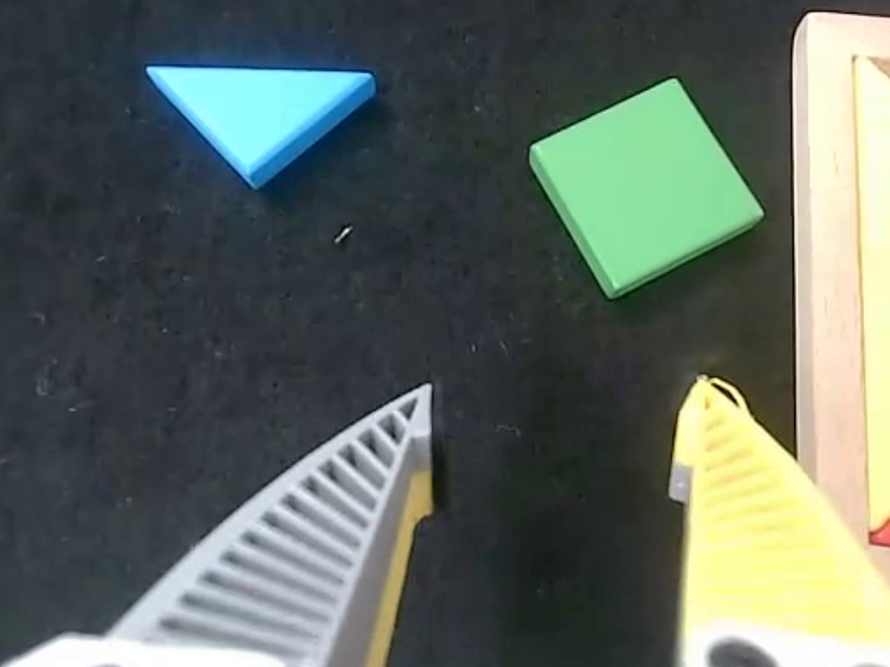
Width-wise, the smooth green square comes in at 3.5 cm.
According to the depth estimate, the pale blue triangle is 16.3 cm from the camera.
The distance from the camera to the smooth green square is 15.9 cm.
